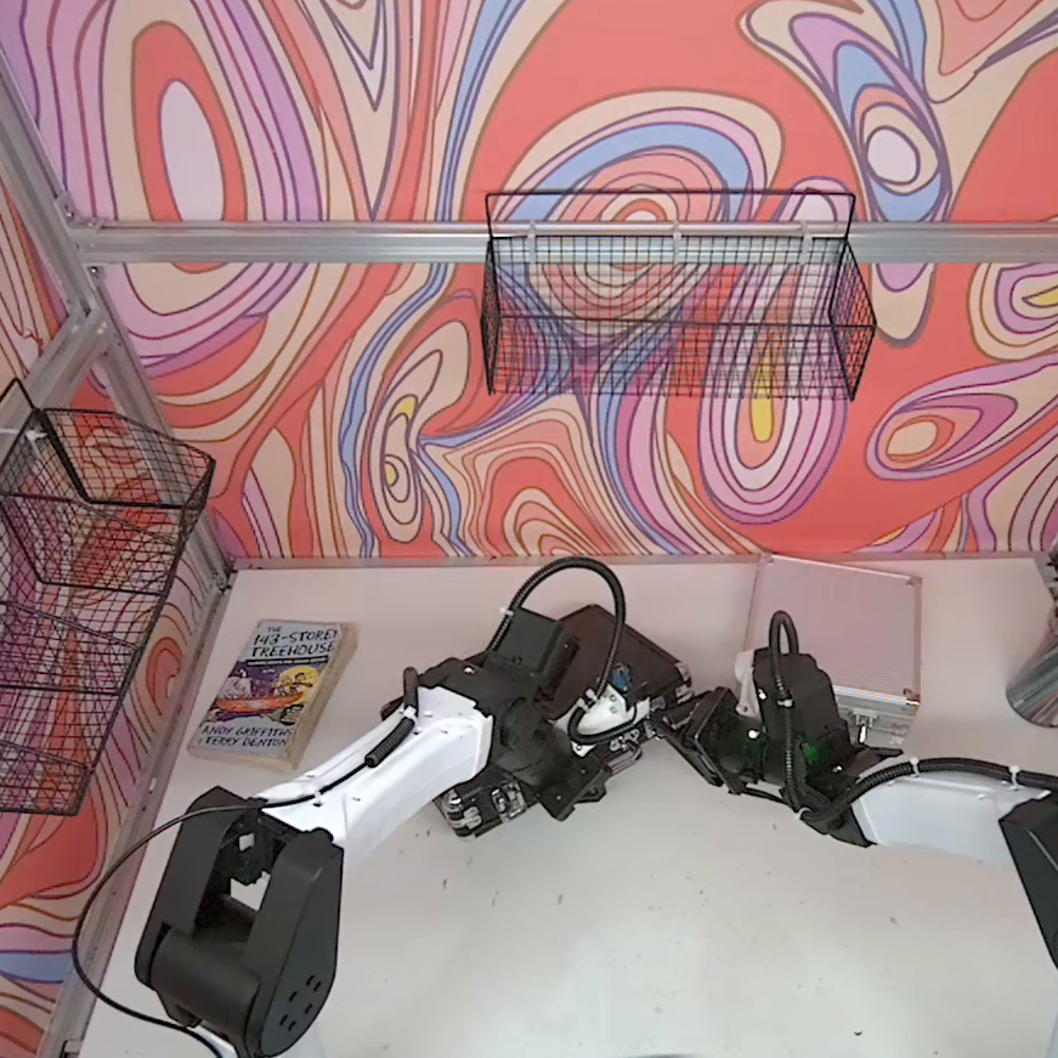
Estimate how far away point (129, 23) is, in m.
0.773
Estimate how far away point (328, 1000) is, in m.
0.516
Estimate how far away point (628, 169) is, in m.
0.884
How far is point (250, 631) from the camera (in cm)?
113.5
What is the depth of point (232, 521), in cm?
120.1
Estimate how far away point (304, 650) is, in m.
1.094
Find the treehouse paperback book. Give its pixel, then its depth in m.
(279, 686), 1.054 m
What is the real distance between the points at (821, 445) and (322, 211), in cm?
63.5
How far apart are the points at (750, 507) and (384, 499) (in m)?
0.489
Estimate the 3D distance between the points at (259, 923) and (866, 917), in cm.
64.1
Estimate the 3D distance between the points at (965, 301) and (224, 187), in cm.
78.7
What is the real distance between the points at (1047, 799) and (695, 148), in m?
0.693
